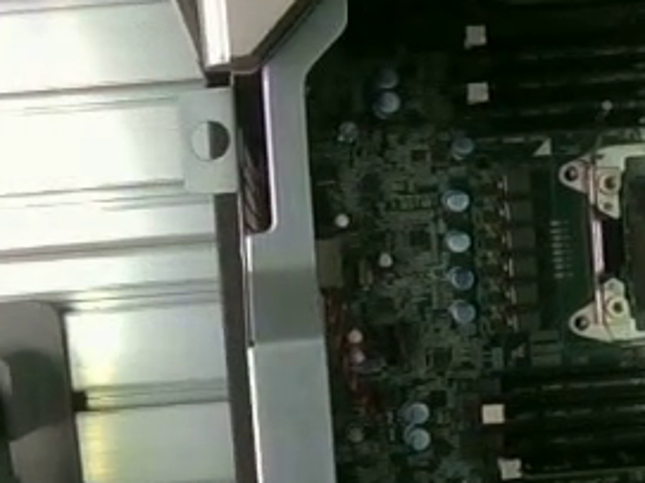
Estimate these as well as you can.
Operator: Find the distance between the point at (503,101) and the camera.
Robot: 35.2 centimeters.
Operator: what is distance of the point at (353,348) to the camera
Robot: 34.3 centimeters.
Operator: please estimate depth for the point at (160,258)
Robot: 36.8 centimeters.
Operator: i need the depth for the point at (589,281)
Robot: 35.3 centimeters.
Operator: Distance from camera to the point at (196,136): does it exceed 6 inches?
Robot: Yep.
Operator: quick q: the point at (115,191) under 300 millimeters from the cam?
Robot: Nope.
